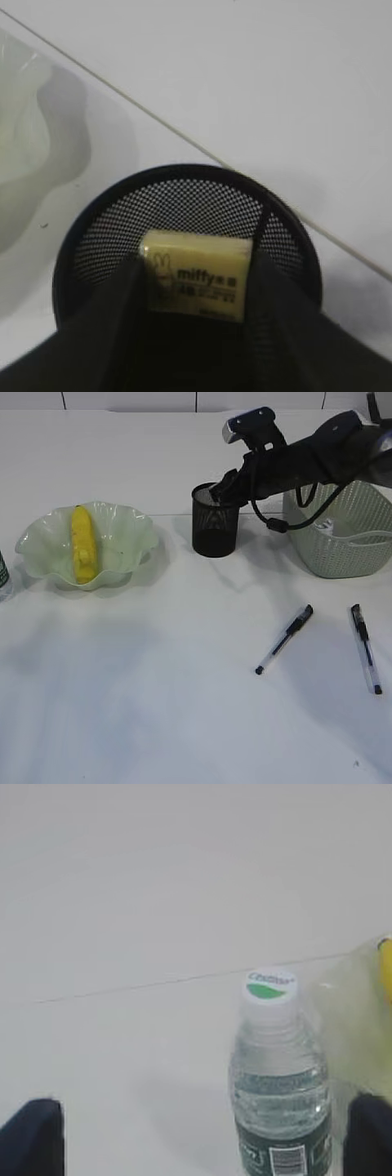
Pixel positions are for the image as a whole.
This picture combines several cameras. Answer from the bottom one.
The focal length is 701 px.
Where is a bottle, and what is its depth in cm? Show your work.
Position in the image: (281, 1093)
Edges: (229, 1086), (329, 1086)
Size in the image = 329 - 229 = 100 px
Physical size ≈ 5.7 cm
Depth = focal length × physical size / size in the image = 701 × 5.7 / 100 = 40.0 cm
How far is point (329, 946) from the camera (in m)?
0.64
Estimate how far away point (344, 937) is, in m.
0.64
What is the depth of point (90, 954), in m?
0.68
